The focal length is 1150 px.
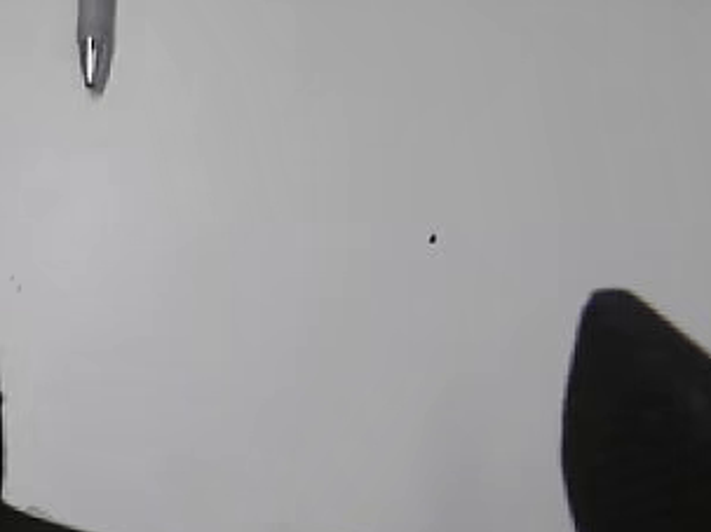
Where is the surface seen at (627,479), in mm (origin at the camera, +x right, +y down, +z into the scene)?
(24, 19, 109)

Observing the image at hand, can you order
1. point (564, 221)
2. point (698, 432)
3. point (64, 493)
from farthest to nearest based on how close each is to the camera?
point (564, 221) > point (64, 493) > point (698, 432)

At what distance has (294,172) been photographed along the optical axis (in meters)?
0.380

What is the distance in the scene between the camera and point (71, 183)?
37.3 cm

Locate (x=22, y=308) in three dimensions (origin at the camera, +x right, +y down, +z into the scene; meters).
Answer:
(-0.105, 0.013, 0.361)

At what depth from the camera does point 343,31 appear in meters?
0.397

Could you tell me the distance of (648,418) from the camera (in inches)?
4.04

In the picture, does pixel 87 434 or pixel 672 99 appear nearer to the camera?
pixel 87 434

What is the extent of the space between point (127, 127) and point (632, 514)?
29.8 centimetres

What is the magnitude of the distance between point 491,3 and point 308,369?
0.479ft

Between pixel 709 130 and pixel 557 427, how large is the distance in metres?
0.117

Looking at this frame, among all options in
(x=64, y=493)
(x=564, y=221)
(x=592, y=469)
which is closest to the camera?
(x=592, y=469)

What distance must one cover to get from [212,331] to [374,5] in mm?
129

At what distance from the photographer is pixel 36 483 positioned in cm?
34.7

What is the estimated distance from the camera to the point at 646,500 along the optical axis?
105mm

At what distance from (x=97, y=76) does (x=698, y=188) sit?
0.205 m

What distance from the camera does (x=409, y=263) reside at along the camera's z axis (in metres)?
0.374

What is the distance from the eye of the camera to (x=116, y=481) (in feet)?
1.143

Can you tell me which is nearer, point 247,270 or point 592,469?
point 592,469

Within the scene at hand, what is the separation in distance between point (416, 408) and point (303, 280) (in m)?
0.053

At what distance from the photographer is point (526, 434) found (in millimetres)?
362

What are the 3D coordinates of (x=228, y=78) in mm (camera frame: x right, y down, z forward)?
(-43, -64, 388)

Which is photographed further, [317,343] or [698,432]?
[317,343]
